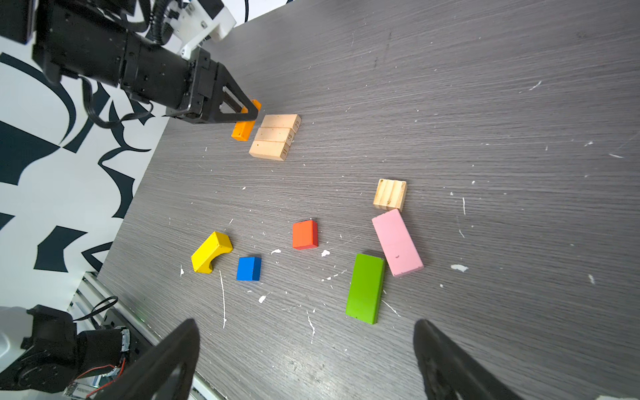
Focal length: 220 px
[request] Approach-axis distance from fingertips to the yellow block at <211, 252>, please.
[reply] Approx. 8.1 inches.
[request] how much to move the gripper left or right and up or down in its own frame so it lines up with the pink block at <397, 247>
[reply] 3.6 inches to the right, then 2.1 inches down.
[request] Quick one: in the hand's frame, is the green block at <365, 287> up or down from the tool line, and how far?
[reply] 3.4 inches down.
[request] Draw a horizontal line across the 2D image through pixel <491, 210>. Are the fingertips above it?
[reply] No.
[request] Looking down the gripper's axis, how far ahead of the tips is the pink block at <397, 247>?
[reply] Approx. 4.6 inches.
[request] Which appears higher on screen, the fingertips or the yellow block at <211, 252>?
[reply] The yellow block at <211, 252>.
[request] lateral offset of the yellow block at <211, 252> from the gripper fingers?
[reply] 5.5 inches to the left.
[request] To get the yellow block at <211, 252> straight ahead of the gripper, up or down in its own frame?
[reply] Down.
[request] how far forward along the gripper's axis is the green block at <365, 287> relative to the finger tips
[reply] Approx. 4.0 inches.
